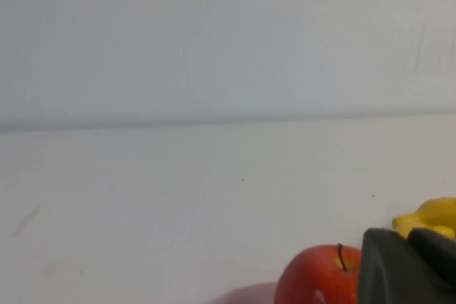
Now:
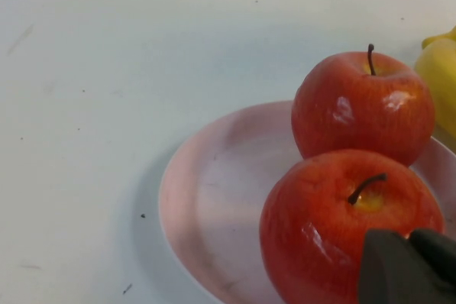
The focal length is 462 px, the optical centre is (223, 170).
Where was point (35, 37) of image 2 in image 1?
[43, 217]
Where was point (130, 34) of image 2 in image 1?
[130, 213]
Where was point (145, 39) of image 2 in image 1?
[143, 218]
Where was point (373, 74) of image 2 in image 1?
[344, 269]
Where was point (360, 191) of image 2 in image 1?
out of view
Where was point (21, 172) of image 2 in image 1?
out of view
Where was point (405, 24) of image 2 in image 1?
[376, 201]
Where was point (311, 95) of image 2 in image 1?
[290, 287]
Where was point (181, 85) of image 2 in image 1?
[174, 263]
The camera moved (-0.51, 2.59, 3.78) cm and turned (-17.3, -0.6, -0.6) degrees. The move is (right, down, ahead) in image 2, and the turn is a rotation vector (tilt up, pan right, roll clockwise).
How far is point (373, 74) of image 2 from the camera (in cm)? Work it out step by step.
Same point in image 1: (344, 269)
Lens distortion: small
Corrected for the turn = (344, 269) rotated by (17.3, 0.6, 0.6) degrees = (347, 129)
Parallax in y = 129 - 74 = 55 px
Pixels from centre = 129 - 170 = -41 px
Depth = (focal length * move down - pixels from centre * move ahead) / parallax = (462 * 2.59 - (-41) * 3.78) / 55 = (1196.58 - (-154.98)) / 55 = 1351.56 / 55 = 24.6 cm
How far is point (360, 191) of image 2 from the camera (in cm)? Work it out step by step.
Same point in image 1: out of view, so can't triangulate
Depth by eye: about 19.1 cm
